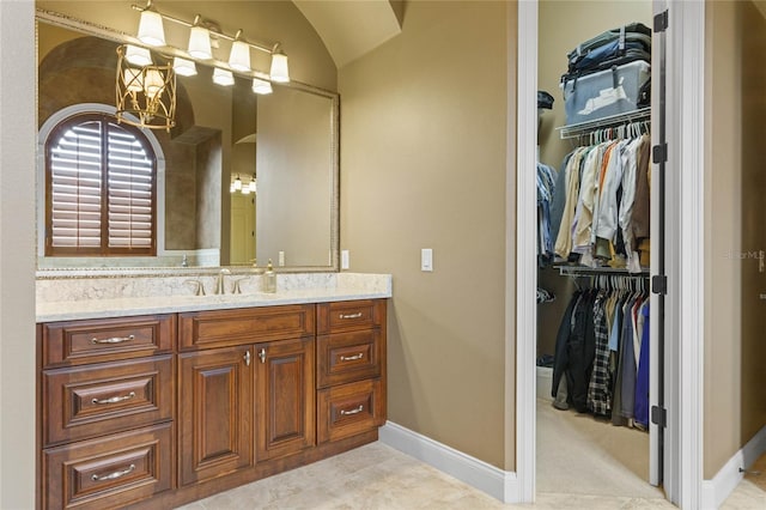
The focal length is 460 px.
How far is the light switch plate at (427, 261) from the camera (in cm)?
248.0
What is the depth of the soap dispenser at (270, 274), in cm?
269.9
